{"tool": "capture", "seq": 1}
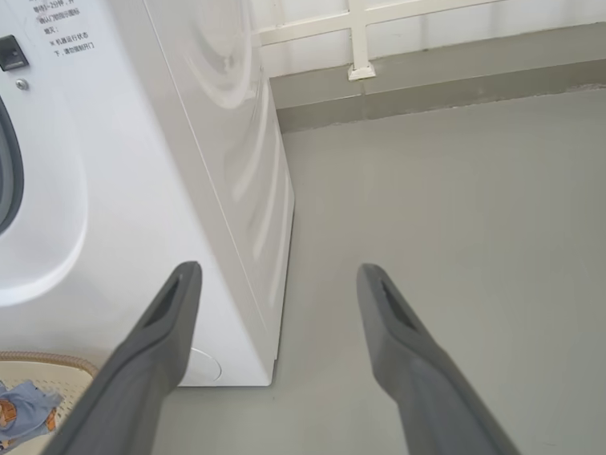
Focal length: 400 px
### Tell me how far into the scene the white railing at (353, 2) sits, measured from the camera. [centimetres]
Roughly 95.3 cm

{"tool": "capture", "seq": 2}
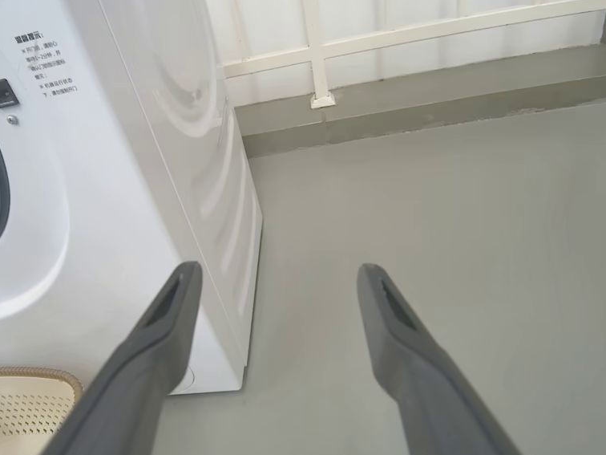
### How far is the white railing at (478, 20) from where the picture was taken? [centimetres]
Roughly 102.8 cm

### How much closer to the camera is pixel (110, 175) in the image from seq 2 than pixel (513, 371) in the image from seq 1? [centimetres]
16.7 cm

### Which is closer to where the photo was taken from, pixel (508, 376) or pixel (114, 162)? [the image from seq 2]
Pixel (114, 162)

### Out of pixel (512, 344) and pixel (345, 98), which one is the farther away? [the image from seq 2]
Pixel (345, 98)

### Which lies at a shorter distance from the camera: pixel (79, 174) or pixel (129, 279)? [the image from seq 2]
Pixel (79, 174)

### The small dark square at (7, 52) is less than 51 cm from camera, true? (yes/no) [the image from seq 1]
Yes

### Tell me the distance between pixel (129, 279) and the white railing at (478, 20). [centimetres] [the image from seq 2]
Roughly 106.4 cm

